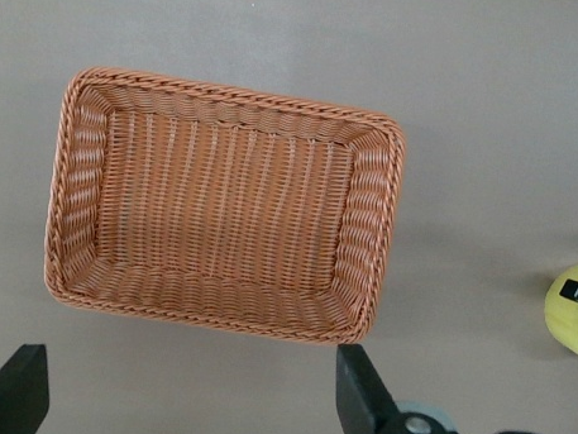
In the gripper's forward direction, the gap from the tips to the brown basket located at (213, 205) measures 39.8 cm.
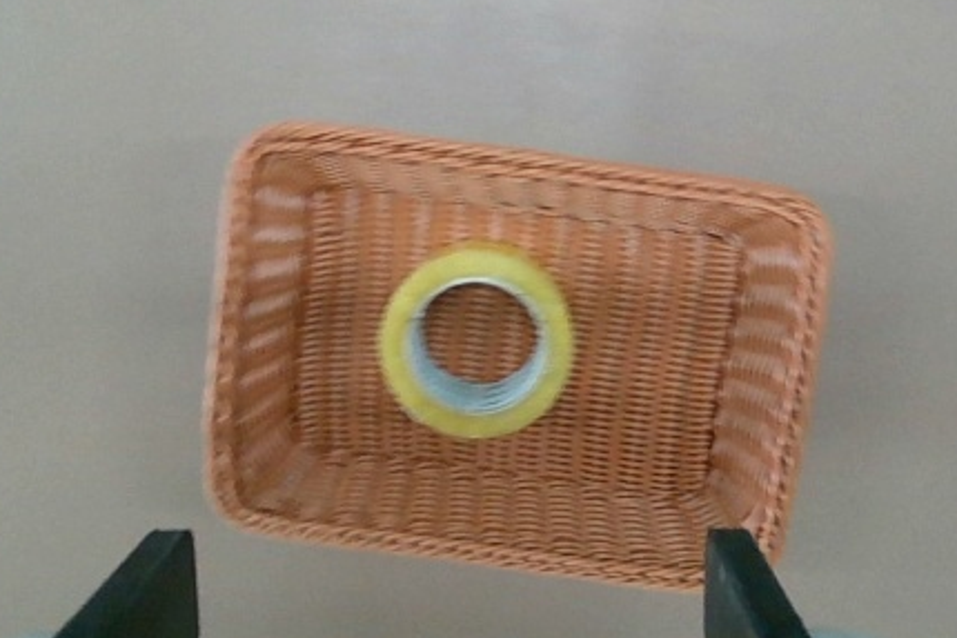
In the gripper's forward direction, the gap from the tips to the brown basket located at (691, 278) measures 39.4 cm.
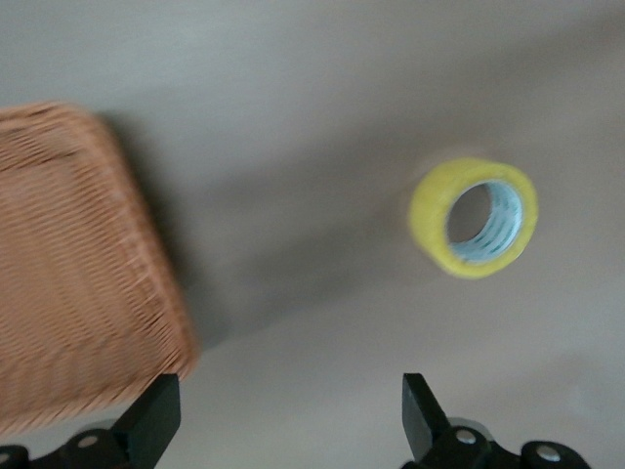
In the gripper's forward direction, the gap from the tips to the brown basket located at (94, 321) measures 19.4 cm.
